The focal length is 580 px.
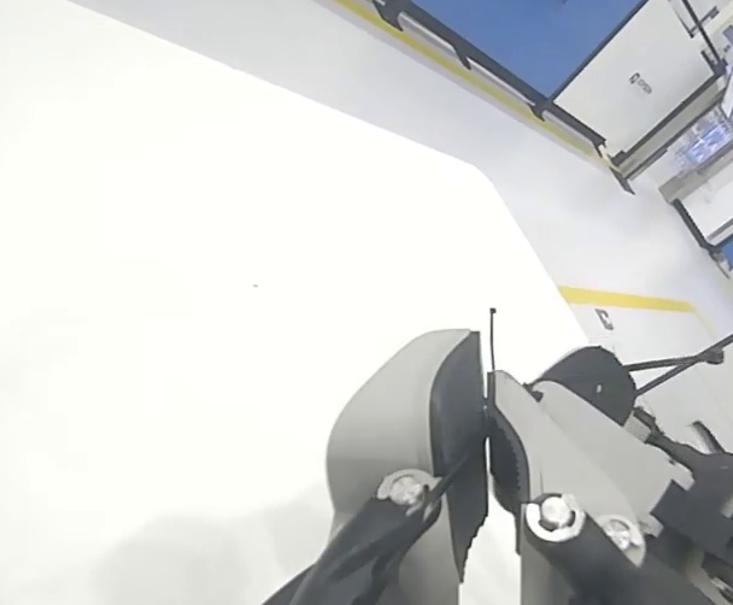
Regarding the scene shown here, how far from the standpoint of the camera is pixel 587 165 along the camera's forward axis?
10.354ft

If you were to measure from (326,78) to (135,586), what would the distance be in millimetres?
1755

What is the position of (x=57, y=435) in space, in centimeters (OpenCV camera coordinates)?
(-12.7, 5.7, 25.4)

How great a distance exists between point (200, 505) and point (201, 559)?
2.5cm

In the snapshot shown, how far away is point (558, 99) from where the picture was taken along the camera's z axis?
115.74 inches

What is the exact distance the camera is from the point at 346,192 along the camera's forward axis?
491 mm

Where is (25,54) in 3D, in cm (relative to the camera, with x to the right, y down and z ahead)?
(-18.6, -13.7, 37.0)

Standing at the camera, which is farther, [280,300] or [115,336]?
[280,300]

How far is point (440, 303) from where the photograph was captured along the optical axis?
48.9cm

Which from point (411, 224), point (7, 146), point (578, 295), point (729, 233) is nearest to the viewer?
point (7, 146)

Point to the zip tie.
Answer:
(492, 351)

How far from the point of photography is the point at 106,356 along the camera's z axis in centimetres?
28.8

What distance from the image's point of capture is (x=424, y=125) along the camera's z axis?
6.786 ft

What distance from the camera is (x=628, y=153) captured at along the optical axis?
11.307 feet

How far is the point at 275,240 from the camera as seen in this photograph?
405 mm

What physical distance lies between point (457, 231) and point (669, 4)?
2.75 metres

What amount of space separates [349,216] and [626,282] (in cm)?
243.7

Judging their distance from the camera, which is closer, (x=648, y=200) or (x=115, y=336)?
(x=115, y=336)
